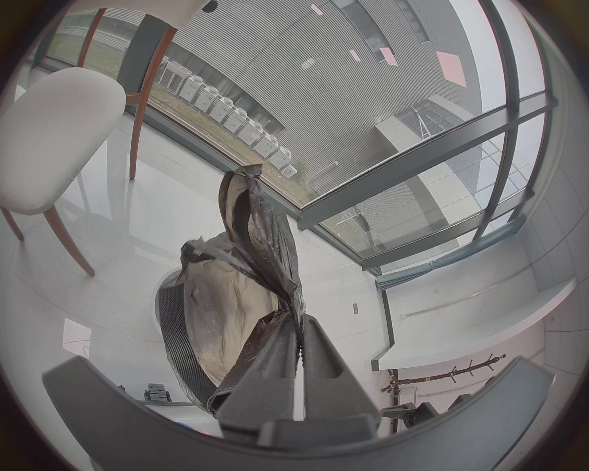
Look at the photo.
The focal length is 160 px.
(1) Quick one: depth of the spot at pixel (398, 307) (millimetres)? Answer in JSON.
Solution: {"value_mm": 2351}
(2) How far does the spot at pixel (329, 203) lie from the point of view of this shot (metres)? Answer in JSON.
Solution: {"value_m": 1.120}
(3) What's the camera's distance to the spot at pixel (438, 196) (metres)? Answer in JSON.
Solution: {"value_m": 1.096}
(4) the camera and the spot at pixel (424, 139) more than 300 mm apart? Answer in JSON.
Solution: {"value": true}
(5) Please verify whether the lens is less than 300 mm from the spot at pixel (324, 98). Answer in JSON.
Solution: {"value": false}
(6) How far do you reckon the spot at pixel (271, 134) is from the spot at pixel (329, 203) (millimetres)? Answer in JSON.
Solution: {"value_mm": 605}
